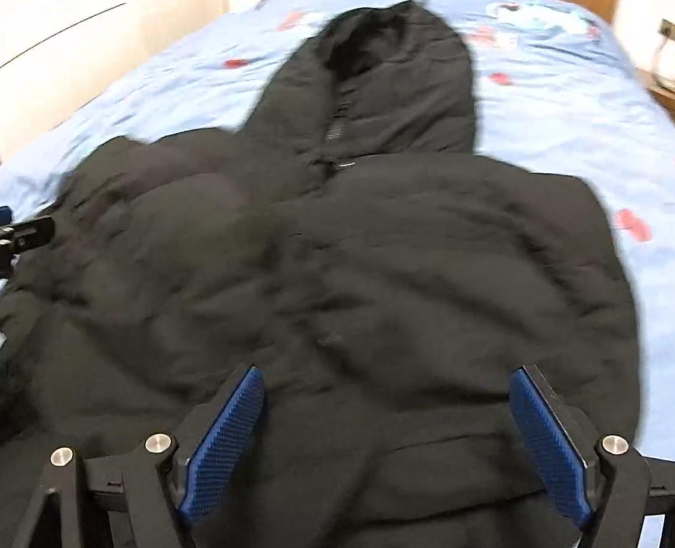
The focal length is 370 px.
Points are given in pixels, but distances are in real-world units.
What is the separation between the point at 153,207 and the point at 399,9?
0.498m

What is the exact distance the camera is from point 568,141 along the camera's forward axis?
405 millimetres

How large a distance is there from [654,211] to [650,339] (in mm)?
203

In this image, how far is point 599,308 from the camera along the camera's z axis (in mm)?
161

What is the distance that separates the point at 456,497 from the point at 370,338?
7.5 centimetres

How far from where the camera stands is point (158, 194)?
0.178 meters

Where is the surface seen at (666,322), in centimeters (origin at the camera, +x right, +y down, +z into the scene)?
(27.3, 4.3, 21.7)

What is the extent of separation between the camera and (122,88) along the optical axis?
69.9 centimetres

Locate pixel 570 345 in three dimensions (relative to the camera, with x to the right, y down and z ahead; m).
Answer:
(0.113, 0.036, 0.154)

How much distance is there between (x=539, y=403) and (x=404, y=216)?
135mm

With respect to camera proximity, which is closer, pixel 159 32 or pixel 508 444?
pixel 508 444

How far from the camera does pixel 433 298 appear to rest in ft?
0.550

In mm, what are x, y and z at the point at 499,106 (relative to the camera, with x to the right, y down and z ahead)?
(236, -253, 475)

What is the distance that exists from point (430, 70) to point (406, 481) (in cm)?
37.5

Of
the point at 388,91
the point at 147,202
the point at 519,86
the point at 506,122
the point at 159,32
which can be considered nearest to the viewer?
the point at 147,202

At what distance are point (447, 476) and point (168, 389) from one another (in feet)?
0.384

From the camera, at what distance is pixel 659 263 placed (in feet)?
0.846

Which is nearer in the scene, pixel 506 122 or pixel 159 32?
pixel 506 122

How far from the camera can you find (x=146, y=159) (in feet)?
0.742

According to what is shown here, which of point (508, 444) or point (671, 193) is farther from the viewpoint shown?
point (671, 193)

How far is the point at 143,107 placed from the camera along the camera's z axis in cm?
57.3

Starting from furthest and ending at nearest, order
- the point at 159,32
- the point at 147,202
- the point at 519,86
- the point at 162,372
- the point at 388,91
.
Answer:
the point at 159,32 > the point at 519,86 > the point at 388,91 > the point at 147,202 > the point at 162,372

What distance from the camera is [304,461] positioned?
12.6cm
